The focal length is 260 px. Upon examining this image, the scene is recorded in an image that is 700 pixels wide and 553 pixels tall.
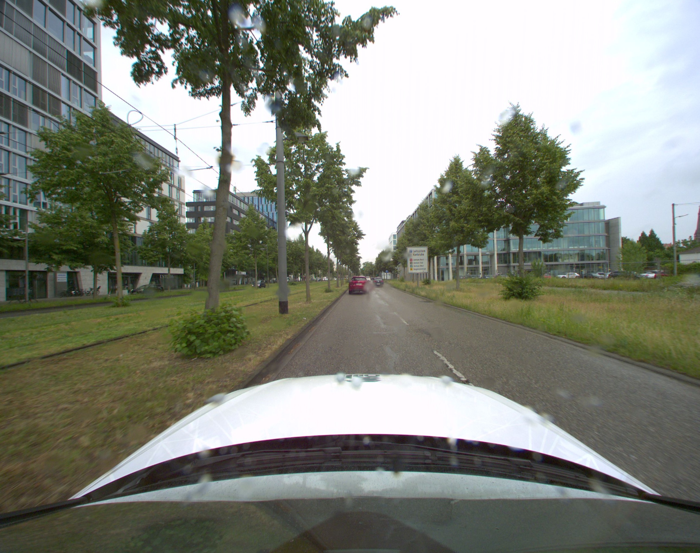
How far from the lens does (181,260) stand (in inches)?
1489

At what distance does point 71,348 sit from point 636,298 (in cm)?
1980

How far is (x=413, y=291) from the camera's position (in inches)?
938

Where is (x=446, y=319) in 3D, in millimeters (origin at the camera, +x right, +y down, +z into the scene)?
(3199, 1536, 9158)

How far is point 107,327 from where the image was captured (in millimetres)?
8132

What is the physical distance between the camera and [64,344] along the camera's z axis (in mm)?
6043

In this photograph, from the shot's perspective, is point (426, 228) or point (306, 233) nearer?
point (306, 233)

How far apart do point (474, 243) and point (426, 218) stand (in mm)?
9647

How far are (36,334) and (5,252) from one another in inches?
788

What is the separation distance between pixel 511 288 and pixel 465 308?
15.4 ft

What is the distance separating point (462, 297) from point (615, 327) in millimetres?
9834

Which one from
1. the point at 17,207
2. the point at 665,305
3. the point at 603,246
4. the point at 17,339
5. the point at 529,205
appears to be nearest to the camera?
the point at 17,339

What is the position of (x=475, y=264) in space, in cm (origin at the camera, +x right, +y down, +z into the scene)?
(3370, -297, 7285)

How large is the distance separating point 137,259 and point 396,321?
3853 cm

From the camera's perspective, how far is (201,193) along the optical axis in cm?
442

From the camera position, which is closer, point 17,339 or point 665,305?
point 17,339

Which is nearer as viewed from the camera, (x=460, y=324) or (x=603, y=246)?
(x=460, y=324)

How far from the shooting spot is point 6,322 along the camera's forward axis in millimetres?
10323

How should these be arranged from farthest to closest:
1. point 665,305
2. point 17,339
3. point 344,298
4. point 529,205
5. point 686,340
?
point 344,298 > point 529,205 > point 665,305 > point 17,339 > point 686,340

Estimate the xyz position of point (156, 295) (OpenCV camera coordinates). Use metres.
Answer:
(-23.21, 2.40, 30.63)

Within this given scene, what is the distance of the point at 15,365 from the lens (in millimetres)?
4690

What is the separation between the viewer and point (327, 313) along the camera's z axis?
36.8 ft

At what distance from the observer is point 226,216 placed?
5.08 m
